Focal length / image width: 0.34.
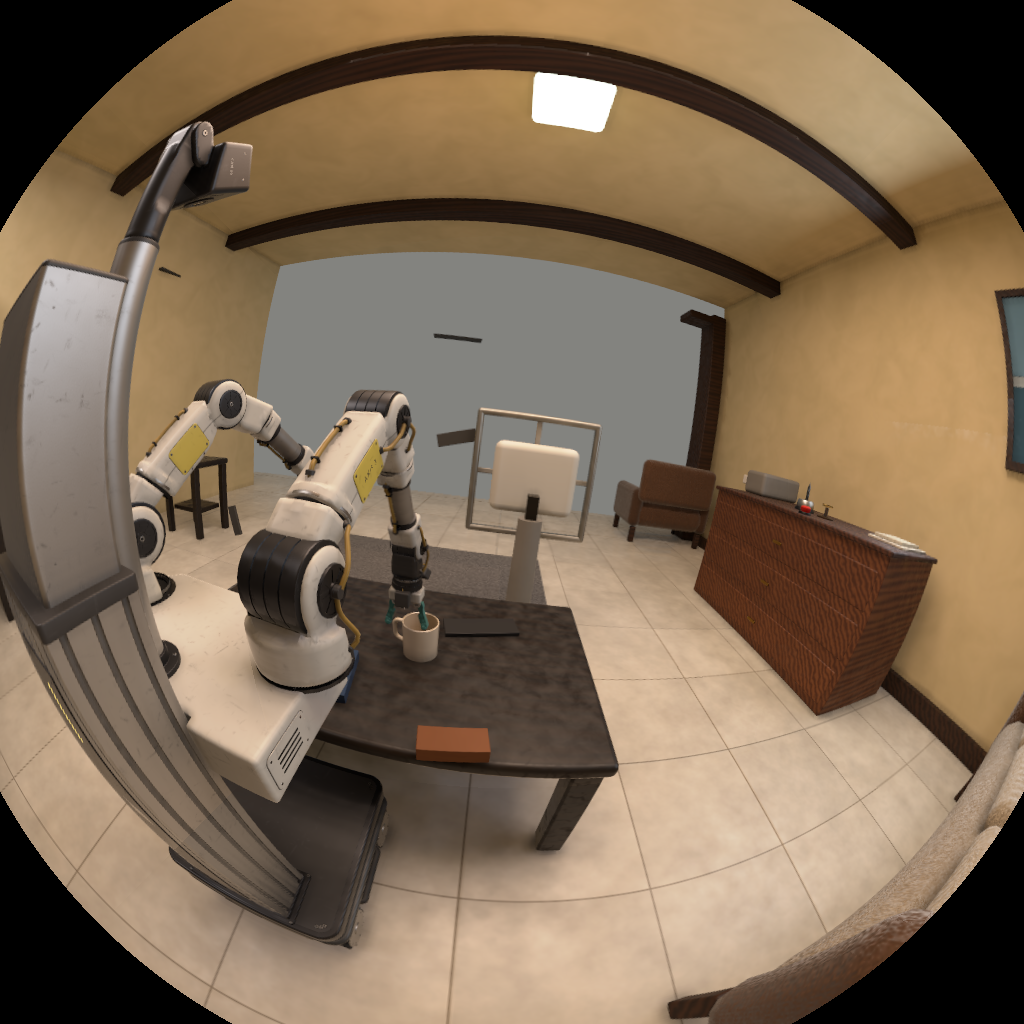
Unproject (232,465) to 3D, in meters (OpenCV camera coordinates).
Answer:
(-3.623, -0.603, 3.528)

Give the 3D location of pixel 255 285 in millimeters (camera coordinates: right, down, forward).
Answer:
(-3313, -2926, 3011)

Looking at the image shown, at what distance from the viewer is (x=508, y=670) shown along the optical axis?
799mm

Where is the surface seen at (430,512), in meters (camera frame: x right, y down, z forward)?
(-0.928, 0.006, 3.932)

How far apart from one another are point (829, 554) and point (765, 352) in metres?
2.711

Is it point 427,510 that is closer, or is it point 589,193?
point 589,193

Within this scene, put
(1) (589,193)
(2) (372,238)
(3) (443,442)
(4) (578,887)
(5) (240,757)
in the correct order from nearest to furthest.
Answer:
(5) (240,757) → (4) (578,887) → (3) (443,442) → (1) (589,193) → (2) (372,238)

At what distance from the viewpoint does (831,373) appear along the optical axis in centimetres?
191.0

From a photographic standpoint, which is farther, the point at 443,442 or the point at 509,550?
the point at 509,550

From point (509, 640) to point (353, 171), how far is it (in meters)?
3.513

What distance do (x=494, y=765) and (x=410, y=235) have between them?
14.581ft

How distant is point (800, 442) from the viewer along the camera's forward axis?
2.369 m

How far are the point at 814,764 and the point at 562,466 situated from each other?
1744 mm

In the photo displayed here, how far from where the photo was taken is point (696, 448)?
399.0cm

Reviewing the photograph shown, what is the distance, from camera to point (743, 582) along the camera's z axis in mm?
1959

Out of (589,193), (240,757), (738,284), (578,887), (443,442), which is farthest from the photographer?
(738,284)

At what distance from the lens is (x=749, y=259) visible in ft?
7.324

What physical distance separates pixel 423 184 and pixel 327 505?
10.879 ft

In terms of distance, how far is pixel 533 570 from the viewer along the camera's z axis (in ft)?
4.771

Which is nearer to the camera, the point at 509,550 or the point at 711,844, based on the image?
the point at 711,844

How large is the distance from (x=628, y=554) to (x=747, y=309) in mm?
3278

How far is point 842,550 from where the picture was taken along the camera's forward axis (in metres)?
1.167

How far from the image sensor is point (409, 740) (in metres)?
0.539
